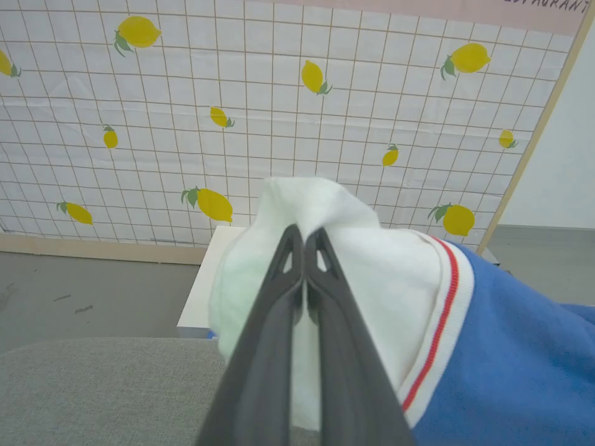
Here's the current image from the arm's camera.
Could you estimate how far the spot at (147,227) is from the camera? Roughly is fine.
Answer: Approx. 71 centimetres
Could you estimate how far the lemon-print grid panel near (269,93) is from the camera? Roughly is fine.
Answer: Approx. 53 centimetres
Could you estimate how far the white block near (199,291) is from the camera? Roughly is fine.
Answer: Approx. 54 centimetres
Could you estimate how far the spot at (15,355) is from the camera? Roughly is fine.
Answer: Approx. 24 centimetres
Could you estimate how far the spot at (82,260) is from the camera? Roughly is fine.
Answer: Approx. 76 centimetres
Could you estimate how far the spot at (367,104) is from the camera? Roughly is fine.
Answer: Approx. 54 centimetres
